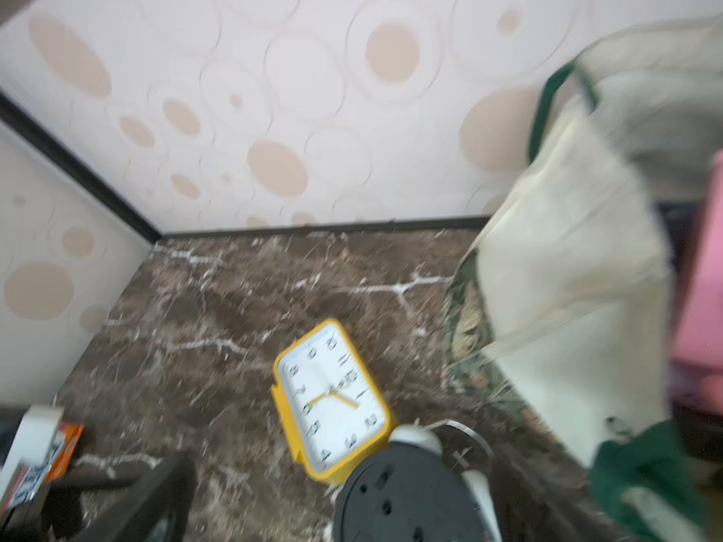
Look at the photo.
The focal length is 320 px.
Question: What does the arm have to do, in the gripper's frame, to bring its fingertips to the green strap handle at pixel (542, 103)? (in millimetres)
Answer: 198 millimetres to the right, 91 millimetres up, 300 millimetres forward.

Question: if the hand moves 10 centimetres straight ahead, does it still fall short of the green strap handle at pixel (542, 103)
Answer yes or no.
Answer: Yes.

